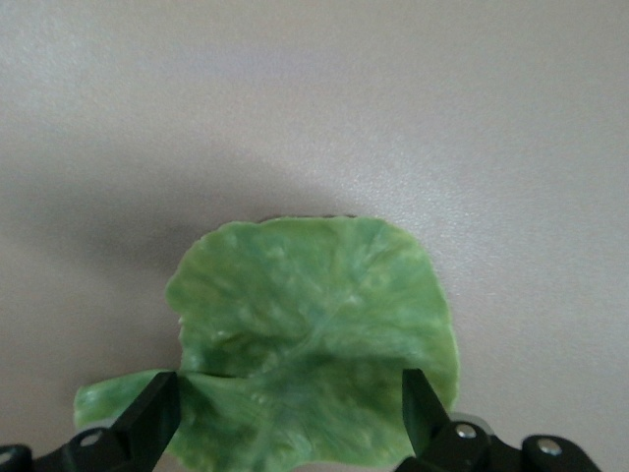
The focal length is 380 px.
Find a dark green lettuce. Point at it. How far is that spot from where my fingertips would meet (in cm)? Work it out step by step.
Where the fingertips would meet: at (291, 376), depth ≈ 16.4 cm
Dark green lettuce: at (314, 306), depth ≈ 14.7 cm
Forward = object depth − fingertip depth = 14.7 − 16.4 = -1.7 cm
Right of the fingertips ≈ 1.0 cm
Down from the fingertips ≈ -3.3 cm
Straight-line distance = √(forward² + right² + down²) = √((-1.7)² + 1.0² + (-3.3)²) = 3.8 cm
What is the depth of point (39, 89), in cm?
14.2
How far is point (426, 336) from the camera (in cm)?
14.8
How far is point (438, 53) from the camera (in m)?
0.14
